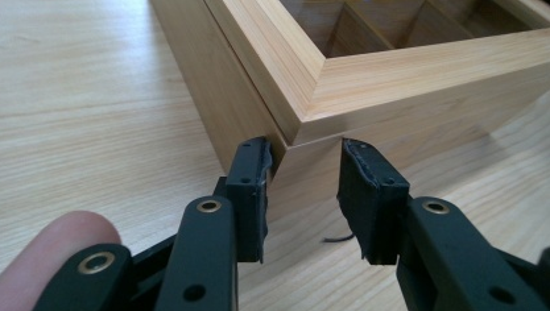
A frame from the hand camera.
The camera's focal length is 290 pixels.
Query: distance from the box at (393, 78) to the point at (410, 98) (centimeters)?
Result: 0.9 centimetres.
Query: distance from the point at (153, 124) to the point at (292, 63) (centimeters)?
Result: 11.2 centimetres.
Query: distance from the point at (306, 117) to the point at (218, 12) (centimeters)?
Result: 7.0 centimetres.
Query: distance from the point at (368, 182) to the point at (536, 149) (centimeters)?
Result: 27.1 centimetres.
